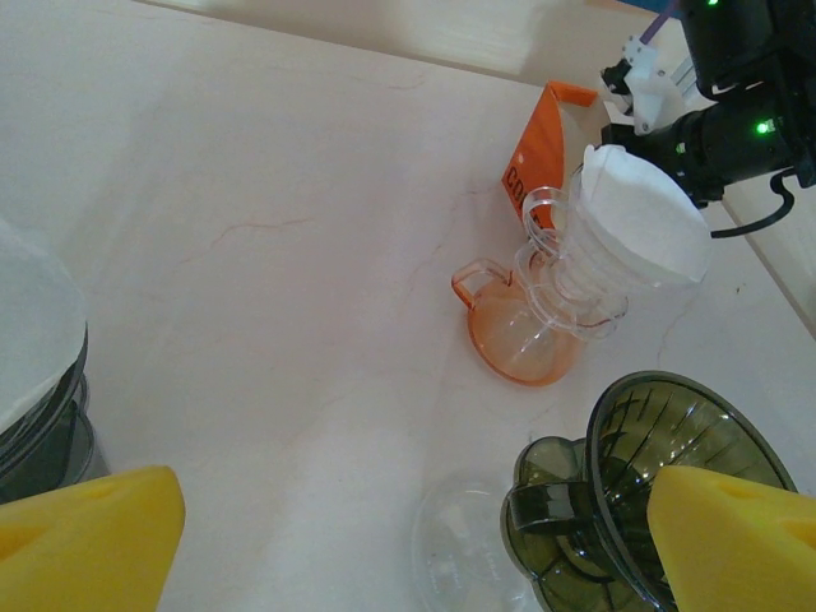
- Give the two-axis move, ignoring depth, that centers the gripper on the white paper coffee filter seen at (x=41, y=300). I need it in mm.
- 116 mm left and 7 mm up
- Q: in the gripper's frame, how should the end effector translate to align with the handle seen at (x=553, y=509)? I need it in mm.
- 52 mm right and 76 mm down
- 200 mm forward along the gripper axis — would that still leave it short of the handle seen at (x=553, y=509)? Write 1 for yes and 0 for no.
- 0
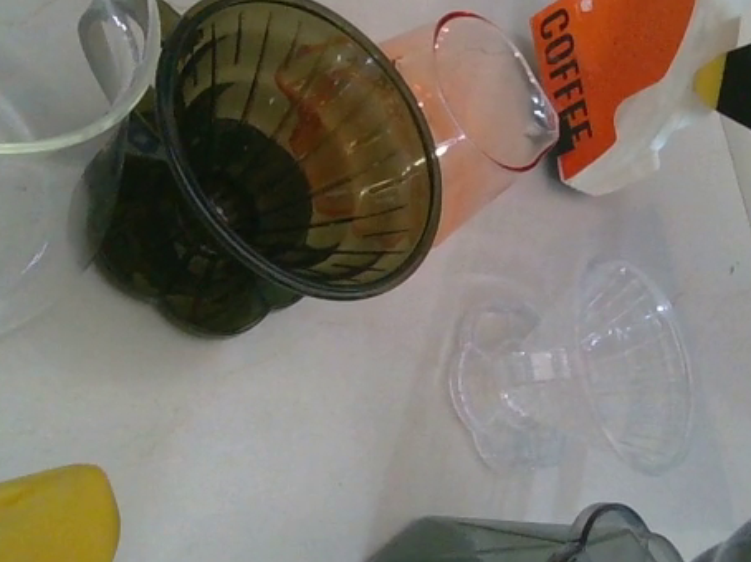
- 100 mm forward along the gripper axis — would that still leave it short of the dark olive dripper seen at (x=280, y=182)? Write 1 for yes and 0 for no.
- 1
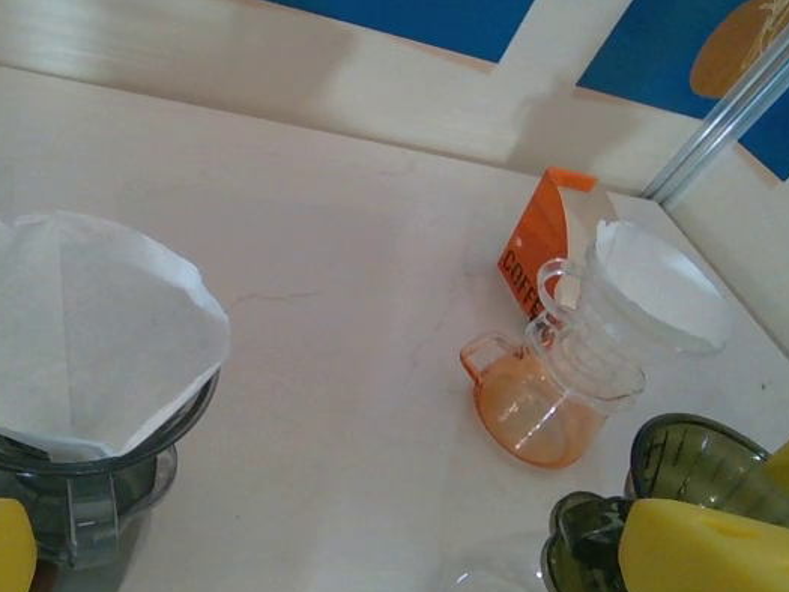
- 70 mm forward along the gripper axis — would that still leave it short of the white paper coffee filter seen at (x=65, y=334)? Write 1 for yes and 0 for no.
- 1
